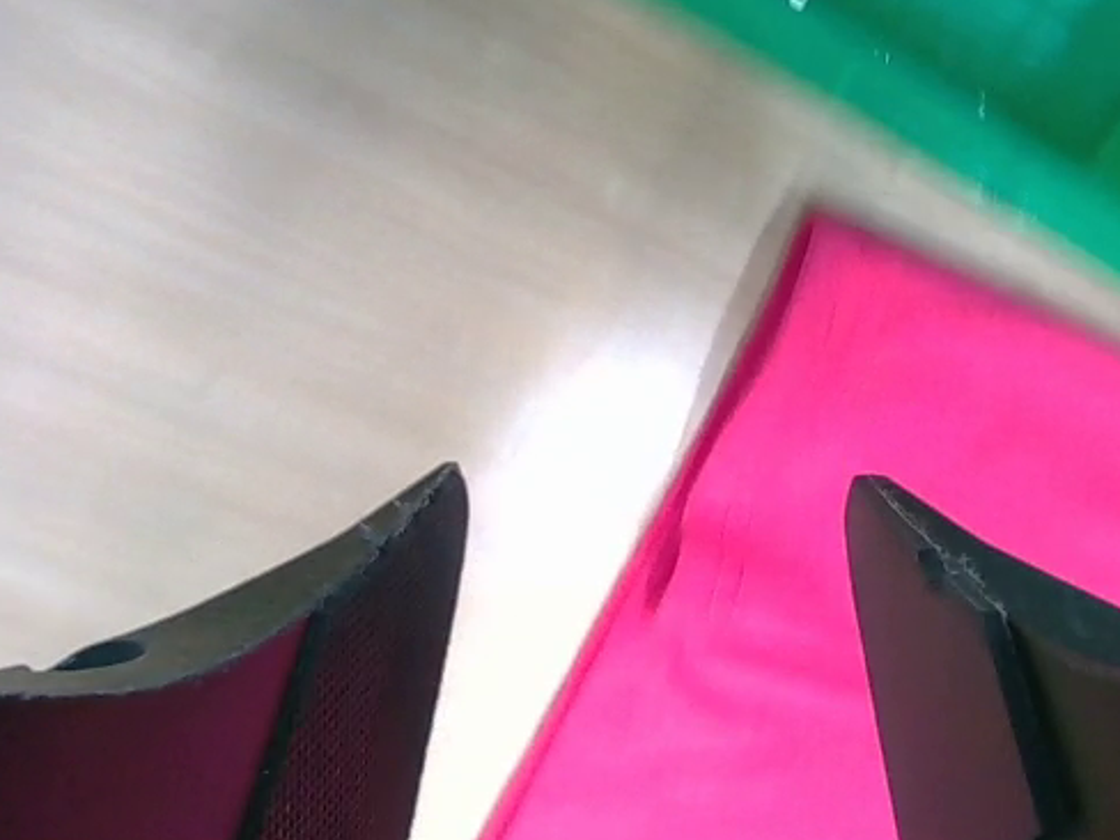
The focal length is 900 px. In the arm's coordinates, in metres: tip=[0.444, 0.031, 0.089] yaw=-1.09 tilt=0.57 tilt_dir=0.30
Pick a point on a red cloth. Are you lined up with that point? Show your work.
Red cloth: at (698, 786)
Spot straight below the gripper: (632, 364)
Offset right in the image ≈ 0.019 m
Offset up in the image ≈ -0.133 m
Image right, in the arm's axes = (cos(yaw), sin(yaw)) = (cos(-1.09), sin(-1.09)) = (0.462, -0.887)
Image up, in the arm's axes = (-sin(yaw), cos(yaw)) = (0.887, 0.462)
Move = offset right · image right + offset up · image up = 0.019 · (0.462, -0.887) + (-0.133) · (0.887, 0.462) = (-0.109, -0.078) m
New position = tip + move = (0.444, 0.031) + (-0.109, -0.078) = (0.335, -0.047) m
Distance to move = √((-0.109)² + (-0.078)²) = 0.134 m
Lined up (within 0.02 m)? 0.134 ≥ 0.02, so no
